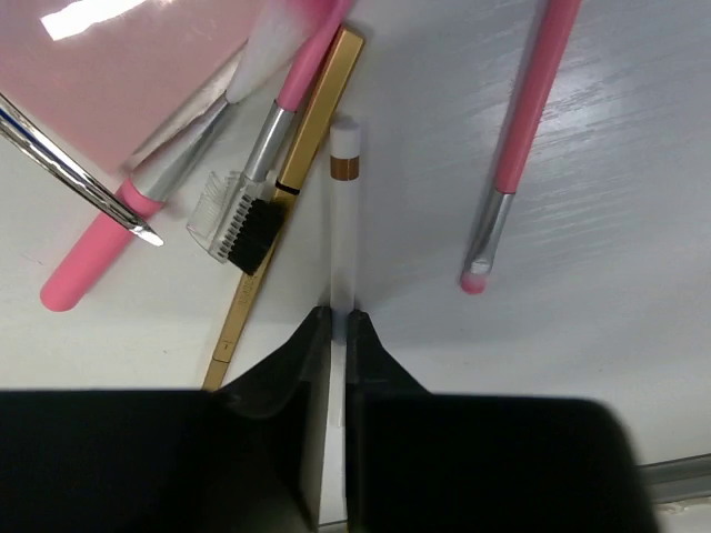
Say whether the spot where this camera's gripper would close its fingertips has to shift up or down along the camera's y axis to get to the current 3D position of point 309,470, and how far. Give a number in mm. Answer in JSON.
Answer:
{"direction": "down", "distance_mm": 23}

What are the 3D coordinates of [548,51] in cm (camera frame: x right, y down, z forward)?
(4.5, -5.1, 10.0)

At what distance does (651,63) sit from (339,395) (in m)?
0.106

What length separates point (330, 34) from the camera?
9.2 centimetres

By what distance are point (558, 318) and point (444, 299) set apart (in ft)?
0.145

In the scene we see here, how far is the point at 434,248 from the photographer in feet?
0.440

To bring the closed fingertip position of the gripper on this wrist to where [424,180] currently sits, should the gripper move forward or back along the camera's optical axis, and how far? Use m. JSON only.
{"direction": "back", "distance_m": 0.030}

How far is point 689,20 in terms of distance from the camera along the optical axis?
0.098m

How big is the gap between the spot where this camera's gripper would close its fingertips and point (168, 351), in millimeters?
64

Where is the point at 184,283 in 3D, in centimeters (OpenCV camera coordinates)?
(-5.4, 0.4, 13.8)

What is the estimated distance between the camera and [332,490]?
231 mm

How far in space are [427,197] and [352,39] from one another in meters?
0.046

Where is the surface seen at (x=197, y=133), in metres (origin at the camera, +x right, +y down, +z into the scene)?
(-0.038, -0.033, 0.105)

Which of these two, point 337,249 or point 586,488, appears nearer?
point 586,488

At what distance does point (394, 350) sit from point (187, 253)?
0.081 meters

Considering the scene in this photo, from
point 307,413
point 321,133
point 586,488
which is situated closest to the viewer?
point 586,488

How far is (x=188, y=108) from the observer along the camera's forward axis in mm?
98

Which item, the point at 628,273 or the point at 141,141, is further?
the point at 628,273

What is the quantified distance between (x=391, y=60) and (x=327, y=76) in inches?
0.61

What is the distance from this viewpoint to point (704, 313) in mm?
159

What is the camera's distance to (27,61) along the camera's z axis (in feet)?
0.291

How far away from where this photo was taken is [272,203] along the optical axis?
0.117 m

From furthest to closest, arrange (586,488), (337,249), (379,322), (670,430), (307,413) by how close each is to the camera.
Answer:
(670,430)
(379,322)
(337,249)
(307,413)
(586,488)

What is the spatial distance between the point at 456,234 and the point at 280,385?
0.073 metres

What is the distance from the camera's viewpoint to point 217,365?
0.160 metres

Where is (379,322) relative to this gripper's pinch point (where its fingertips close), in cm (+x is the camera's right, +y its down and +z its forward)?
(1.4, 0.2, 0.4)

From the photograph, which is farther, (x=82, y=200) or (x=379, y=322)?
(x=379, y=322)
